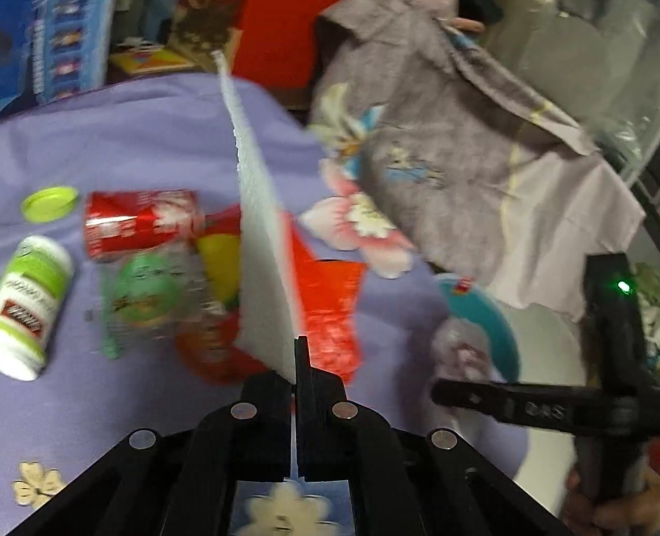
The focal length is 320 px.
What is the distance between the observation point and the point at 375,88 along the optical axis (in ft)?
1.647

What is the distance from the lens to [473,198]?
60.4 centimetres

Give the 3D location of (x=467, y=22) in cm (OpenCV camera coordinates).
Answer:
(38.6, -63.2, 59.9)

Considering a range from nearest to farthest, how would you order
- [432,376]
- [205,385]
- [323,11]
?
[205,385], [432,376], [323,11]

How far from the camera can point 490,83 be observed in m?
0.544

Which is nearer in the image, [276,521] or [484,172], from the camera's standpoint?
[276,521]

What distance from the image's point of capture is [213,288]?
210 millimetres

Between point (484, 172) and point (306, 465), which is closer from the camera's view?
point (306, 465)

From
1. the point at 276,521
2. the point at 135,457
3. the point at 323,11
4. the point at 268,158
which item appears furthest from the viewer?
the point at 323,11

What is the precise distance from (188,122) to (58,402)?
0.340 meters

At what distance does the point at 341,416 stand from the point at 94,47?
0.432 metres

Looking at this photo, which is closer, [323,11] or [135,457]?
[135,457]

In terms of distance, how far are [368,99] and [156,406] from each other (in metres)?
0.549

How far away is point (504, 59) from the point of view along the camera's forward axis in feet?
1.885

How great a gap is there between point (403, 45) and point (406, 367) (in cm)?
51.7

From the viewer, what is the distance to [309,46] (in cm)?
51.6

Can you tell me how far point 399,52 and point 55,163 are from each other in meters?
0.547

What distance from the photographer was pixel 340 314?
206mm

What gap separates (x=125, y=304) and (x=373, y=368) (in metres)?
0.198

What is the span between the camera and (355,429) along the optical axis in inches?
2.76

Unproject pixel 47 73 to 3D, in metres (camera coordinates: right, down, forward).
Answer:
(-0.315, -0.229, 0.205)

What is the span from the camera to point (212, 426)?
0.067 meters

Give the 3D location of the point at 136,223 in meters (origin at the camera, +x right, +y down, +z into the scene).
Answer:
(-0.137, -0.032, 0.198)
